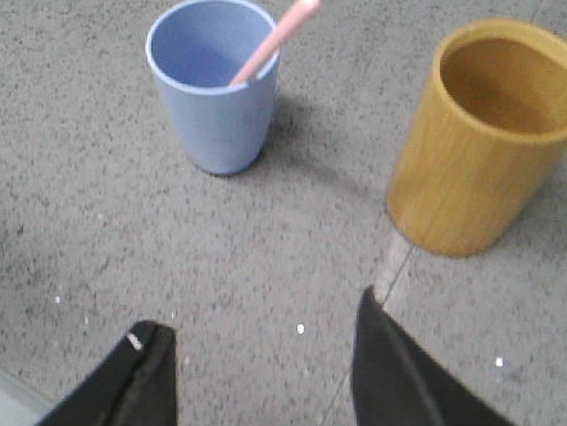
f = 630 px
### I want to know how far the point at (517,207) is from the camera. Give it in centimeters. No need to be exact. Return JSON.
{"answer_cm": 37}

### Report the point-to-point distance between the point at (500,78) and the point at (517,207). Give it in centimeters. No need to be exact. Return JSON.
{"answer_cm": 7}

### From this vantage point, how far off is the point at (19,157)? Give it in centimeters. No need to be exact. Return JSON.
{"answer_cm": 45}

